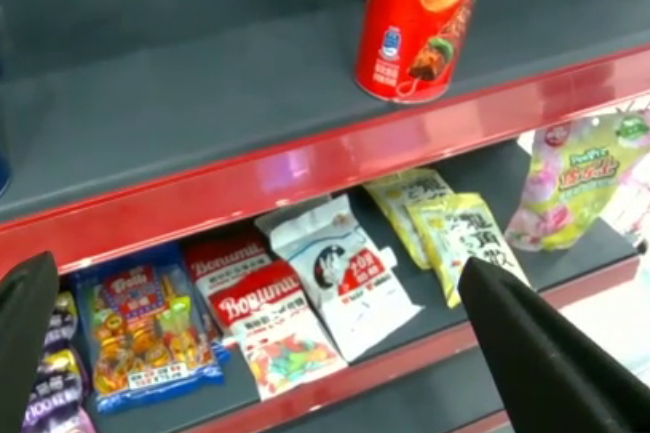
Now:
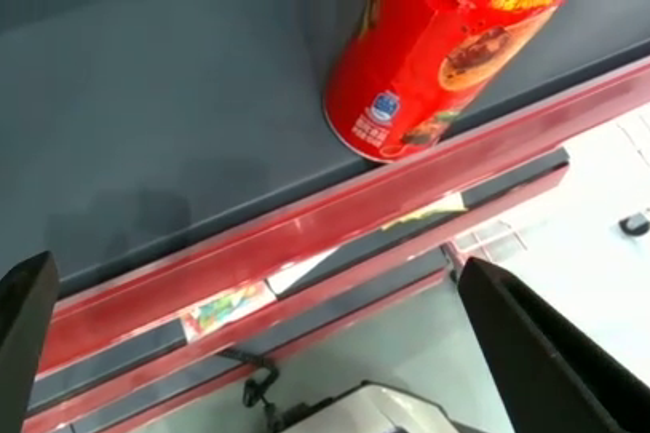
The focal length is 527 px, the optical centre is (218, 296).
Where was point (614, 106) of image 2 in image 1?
[604, 86]
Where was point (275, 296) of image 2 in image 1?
[347, 363]
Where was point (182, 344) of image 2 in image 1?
[258, 401]
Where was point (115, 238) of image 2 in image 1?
[199, 143]
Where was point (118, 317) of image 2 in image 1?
[197, 199]
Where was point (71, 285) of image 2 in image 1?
[164, 167]
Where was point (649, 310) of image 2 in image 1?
out of view
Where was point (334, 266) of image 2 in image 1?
[404, 338]
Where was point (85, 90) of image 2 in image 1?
[185, 76]
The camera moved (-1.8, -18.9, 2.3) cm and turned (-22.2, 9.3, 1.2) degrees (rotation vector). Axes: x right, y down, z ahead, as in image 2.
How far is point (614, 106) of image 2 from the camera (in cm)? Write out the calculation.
Same point in image 1: (604, 86)
Lens distortion: small
Without the rotation = (604, 86) rotated by (22.2, -9.3, -1.2) degrees = (559, -174)
Parallax in y = -174 - 106 = -280 px
Pixels from centre = -174 - 296 = -470 px
Depth = (focal length × move down - pixels from centre × move ahead) / parallax = (527 × (-18.9) - (-470) × 2.3) / (-280) = (-9960.3 - (-1081)) / (-280) = -8879.3 / (-280) = 31.7 cm
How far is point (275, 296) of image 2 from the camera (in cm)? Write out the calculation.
Same point in image 1: (347, 363)
Lens distortion: small
Without the rotation = (347, 363) rotated by (22.2, -9.3, -1.2) degrees = (259, 154)
Parallax in y = 154 - 296 = -142 px
Pixels from centre = 154 - 296 = -142 px
Depth = (focal length × move down - pixels from centre × move ahead) / parallax = (527 × (-18.9) - (-142) × 2.3) / (-142) = (-9960.3 - (-326.6)) / (-142) = -9633.7 / (-142) = 67.8 cm
